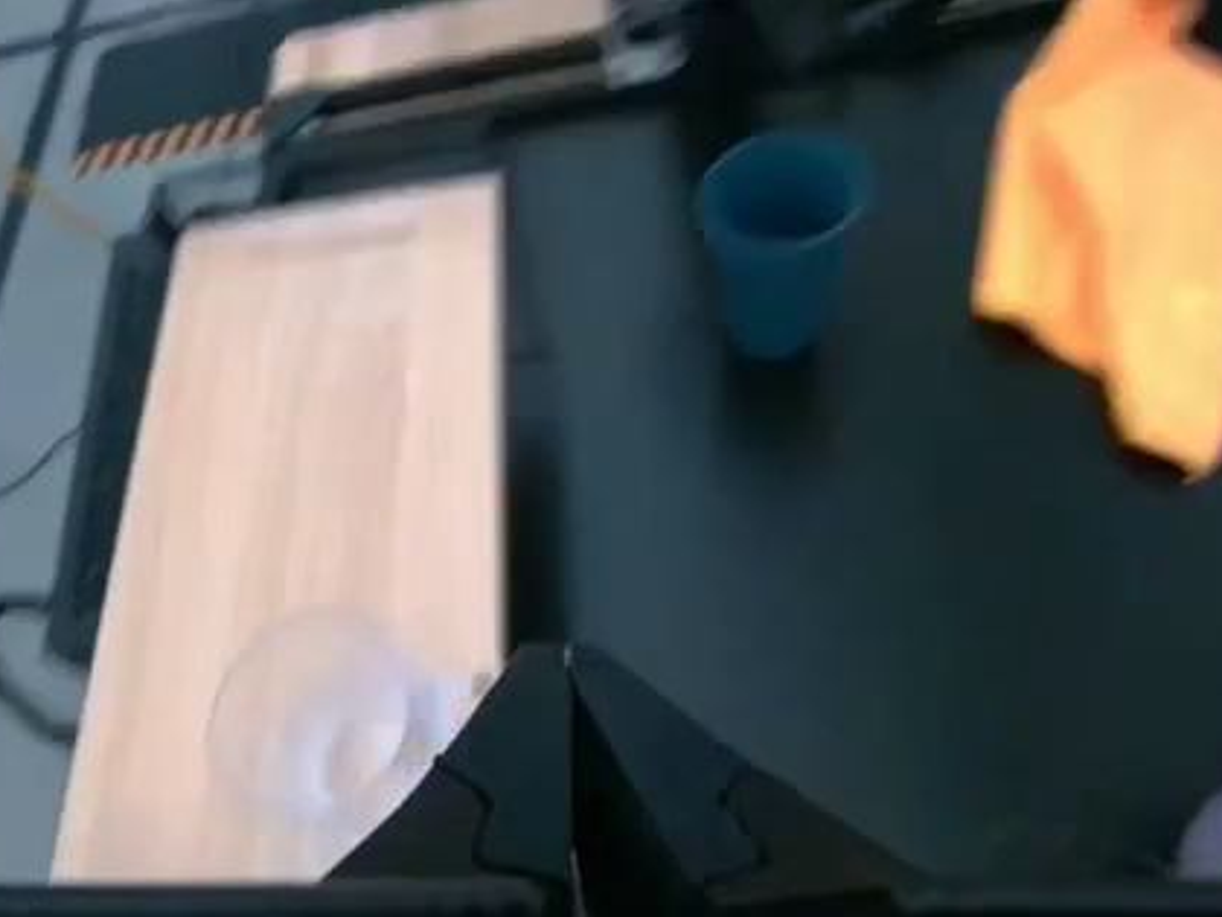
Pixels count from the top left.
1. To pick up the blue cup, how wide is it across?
8.2 centimetres
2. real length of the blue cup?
13.2 centimetres
